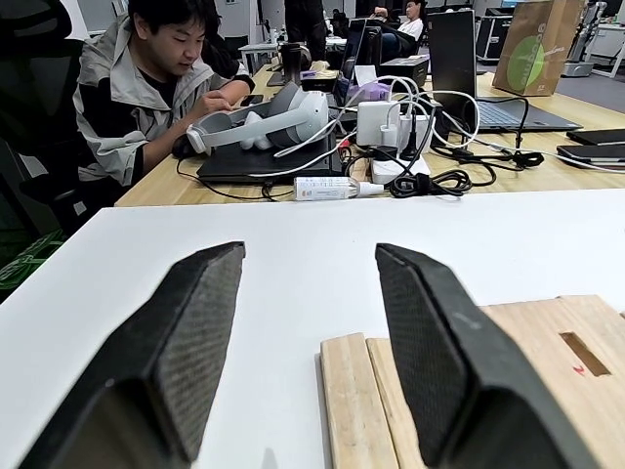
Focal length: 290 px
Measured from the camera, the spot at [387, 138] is 53.9 cm away.
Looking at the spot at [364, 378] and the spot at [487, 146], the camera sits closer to the spot at [364, 378].
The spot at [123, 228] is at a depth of 42.0 cm.
